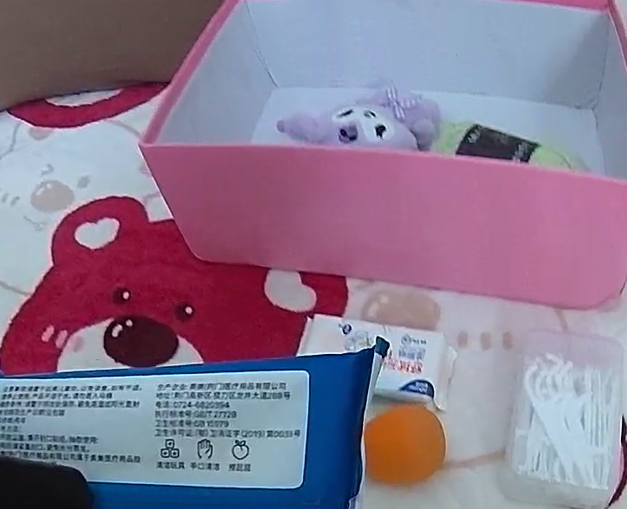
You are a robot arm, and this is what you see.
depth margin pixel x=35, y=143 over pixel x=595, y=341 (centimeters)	24.7
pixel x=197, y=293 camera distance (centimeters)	41.0
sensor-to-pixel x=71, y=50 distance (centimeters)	55.9
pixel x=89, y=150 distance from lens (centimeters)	54.1
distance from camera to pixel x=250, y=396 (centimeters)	13.0
